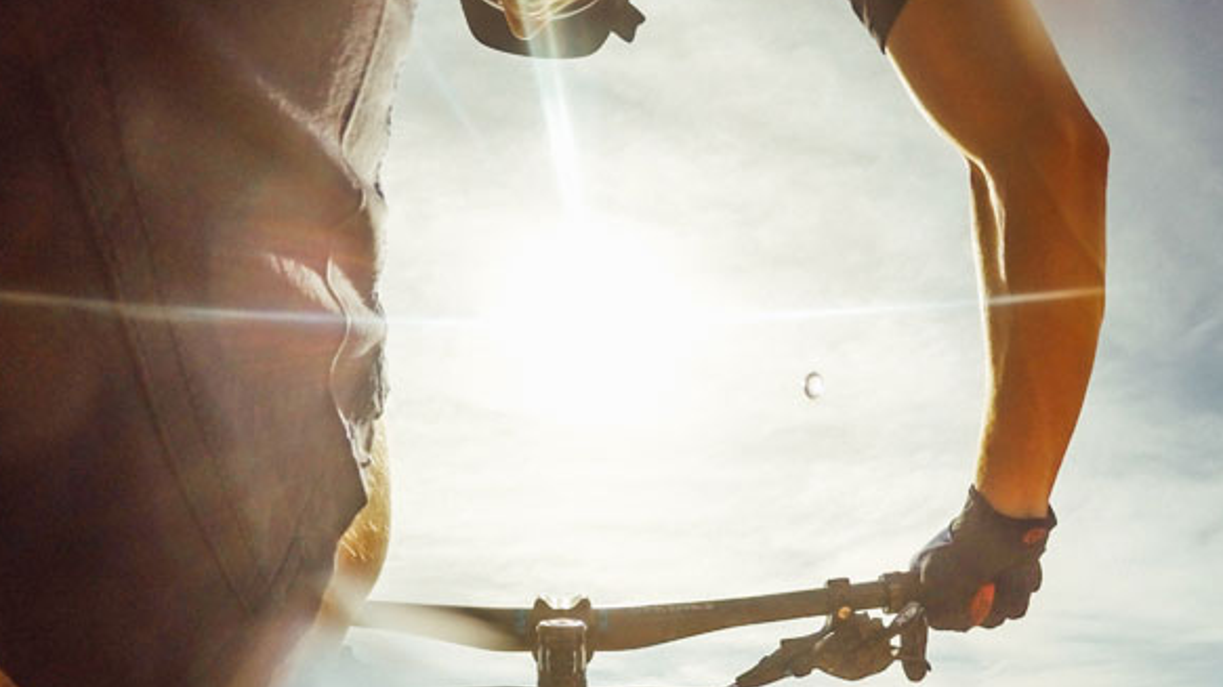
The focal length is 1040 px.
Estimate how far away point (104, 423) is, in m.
0.358
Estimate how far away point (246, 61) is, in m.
0.369
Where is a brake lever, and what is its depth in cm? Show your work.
Position in the image: (850, 650)
Edges: (734, 681), (929, 633)
Apparent size = √((929 - 734)² + (681 - 633)²) = 201 px
Real size ≈ 15.8 cm
Distance = focal length × real size / apparent size = 1040 × 15.8 / 201 = 81.8 cm
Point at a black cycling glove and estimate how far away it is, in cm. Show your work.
Position in the image: (982, 568)
Edges: (927, 616), (1051, 509)
Apparent size = √((1051 - 927)² + (616 - 509)²) = 164 px
Real size ≈ 12.5 cm
Distance = focal length × real size / apparent size = 1040 × 12.5 / 164 = 79.3 cm
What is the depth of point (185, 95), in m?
0.357
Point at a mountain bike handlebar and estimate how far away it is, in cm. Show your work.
Position in the image: (639, 618)
Edges: (362, 627), (917, 597)
Apparent size = √((917 - 362)² + (627 - 597)²) = 556 px
Real size ≈ 40.9 cm
Distance = focal length × real size / apparent size = 1040 × 40.9 / 556 = 76.5 cm
